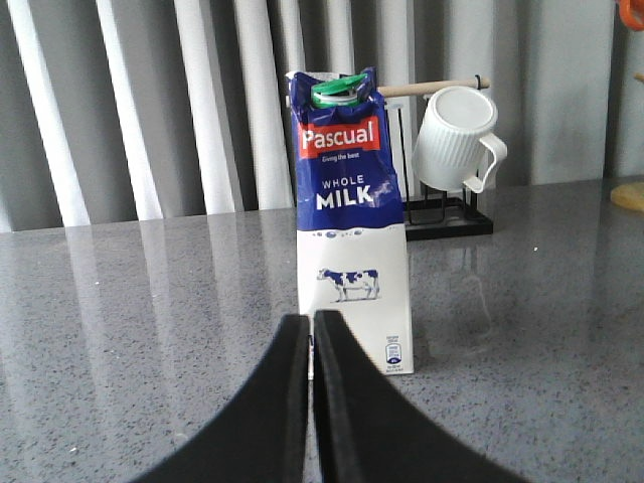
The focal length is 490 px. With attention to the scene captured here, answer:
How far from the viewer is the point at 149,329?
16.82 inches

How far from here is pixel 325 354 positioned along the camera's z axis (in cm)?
9.1

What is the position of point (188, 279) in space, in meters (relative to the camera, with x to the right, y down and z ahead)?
(-0.143, 0.064, 0.529)

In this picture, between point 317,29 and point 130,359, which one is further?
point 317,29

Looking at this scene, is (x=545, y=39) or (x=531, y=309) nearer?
(x=531, y=309)

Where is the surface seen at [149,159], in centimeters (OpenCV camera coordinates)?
(-25.7, -8.9, 73.6)

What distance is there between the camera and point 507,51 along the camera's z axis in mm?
754

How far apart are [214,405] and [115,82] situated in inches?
21.75

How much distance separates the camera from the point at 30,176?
0.78 meters

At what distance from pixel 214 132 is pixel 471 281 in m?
0.44

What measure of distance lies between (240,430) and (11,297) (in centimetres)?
55.6

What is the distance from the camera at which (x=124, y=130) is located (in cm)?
73.0

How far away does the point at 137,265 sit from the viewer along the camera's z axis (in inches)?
22.89

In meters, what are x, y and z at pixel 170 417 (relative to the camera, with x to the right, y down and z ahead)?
(-0.096, 0.125, 0.313)

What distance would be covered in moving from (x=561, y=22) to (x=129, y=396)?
2.423ft

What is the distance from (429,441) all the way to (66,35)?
0.80 m

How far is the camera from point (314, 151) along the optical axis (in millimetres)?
285

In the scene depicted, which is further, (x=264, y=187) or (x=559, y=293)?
(x=264, y=187)

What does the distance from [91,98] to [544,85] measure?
0.68m

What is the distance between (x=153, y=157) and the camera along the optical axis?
2.423ft

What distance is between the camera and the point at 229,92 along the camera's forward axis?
0.75 meters

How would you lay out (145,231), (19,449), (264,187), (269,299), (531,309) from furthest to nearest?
(264,187) > (145,231) > (269,299) > (531,309) > (19,449)

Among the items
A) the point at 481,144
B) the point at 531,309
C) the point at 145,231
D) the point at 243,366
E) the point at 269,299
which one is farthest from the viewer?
the point at 145,231
